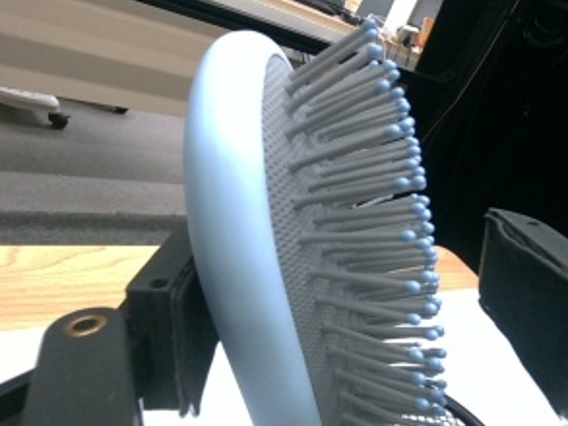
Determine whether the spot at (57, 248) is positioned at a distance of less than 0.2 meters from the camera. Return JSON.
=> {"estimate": false}
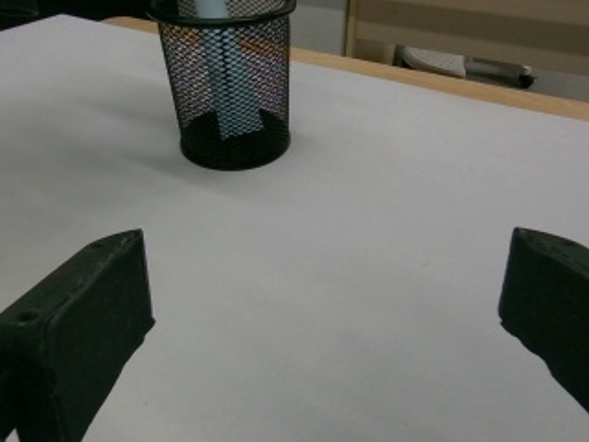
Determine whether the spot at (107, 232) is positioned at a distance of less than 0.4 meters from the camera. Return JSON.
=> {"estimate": true}
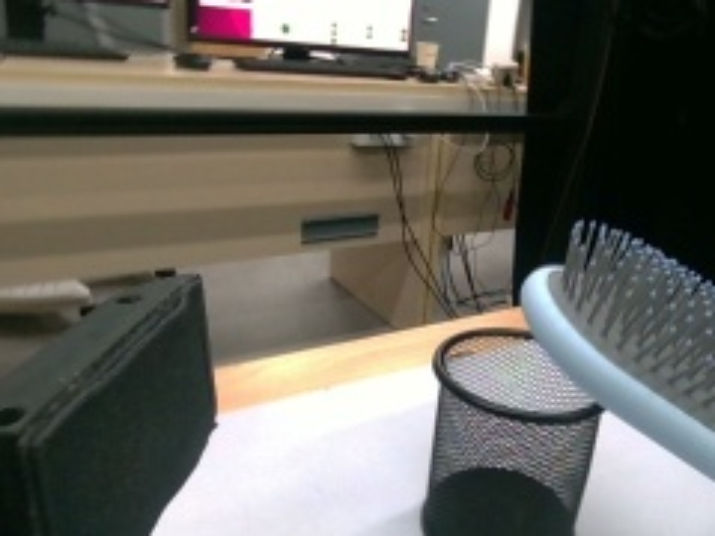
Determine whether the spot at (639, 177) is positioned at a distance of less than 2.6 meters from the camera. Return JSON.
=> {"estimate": true}
